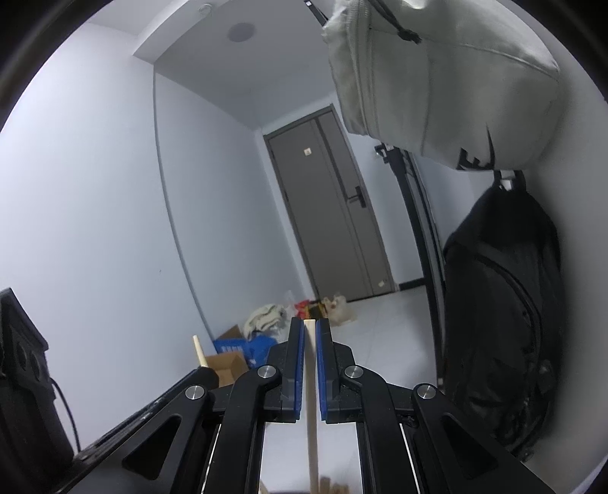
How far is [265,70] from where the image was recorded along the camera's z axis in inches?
71.84

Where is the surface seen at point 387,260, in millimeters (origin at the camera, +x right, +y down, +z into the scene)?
(733, -35, 2179)

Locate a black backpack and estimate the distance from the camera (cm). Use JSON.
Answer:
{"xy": [501, 303], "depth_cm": 17.3}

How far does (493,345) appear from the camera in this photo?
183mm

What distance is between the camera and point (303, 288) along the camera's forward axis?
246.5 cm

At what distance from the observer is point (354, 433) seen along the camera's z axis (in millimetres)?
728

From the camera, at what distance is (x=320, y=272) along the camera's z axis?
2451 millimetres

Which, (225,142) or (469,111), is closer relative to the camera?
(469,111)

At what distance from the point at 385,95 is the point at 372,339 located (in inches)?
58.63

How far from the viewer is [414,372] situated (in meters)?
0.964

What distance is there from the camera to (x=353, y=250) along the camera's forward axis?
2279 millimetres

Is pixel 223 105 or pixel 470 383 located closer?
pixel 470 383

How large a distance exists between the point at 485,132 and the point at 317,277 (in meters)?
2.353

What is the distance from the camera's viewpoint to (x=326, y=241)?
235.5 cm

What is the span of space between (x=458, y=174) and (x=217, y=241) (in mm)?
1382

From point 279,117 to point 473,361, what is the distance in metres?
2.677

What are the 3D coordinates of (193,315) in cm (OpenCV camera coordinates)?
(-62.4, 27.7, 111.3)

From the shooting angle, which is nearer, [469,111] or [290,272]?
[469,111]
